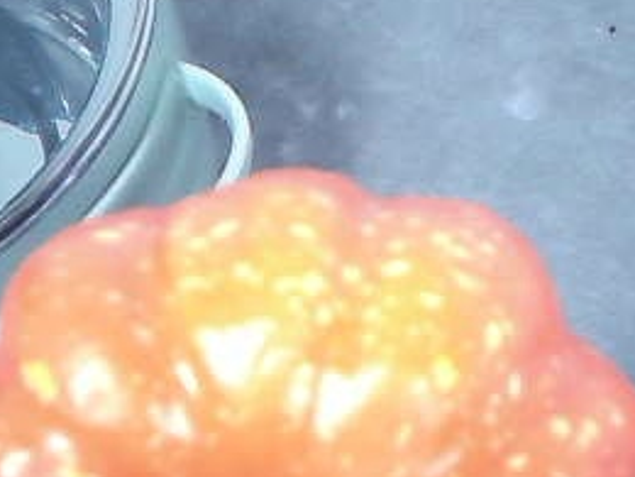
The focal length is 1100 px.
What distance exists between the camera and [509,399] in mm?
110

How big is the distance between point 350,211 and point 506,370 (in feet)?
0.080

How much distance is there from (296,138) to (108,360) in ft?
1.218

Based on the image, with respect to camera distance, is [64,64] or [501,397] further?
[64,64]

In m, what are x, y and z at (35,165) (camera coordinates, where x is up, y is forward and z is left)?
(0.030, 0.447, 0.115)

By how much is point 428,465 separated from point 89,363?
35mm

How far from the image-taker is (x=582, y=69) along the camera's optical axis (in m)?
0.484

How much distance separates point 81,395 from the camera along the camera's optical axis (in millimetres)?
107

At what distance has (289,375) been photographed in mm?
106

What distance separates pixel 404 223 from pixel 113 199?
0.686 ft

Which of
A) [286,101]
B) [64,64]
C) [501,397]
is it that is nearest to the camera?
[501,397]

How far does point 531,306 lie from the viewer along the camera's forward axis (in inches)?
4.56

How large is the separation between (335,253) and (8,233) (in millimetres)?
198

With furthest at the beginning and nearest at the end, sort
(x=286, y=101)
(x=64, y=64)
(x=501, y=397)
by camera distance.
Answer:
1. (x=286, y=101)
2. (x=64, y=64)
3. (x=501, y=397)

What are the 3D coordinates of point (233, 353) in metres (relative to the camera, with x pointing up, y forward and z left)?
(-0.011, 0.107, 0.008)

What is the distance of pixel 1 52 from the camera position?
0.446 metres

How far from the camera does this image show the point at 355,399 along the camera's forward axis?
0.106 meters

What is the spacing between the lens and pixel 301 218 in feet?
0.379

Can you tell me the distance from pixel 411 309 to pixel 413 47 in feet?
1.309

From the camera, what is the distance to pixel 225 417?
0.106m

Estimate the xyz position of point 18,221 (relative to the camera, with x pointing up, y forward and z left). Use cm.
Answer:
(0.5, 29.4, 8.0)

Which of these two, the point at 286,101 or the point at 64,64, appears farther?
the point at 286,101

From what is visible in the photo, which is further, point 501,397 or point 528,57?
point 528,57
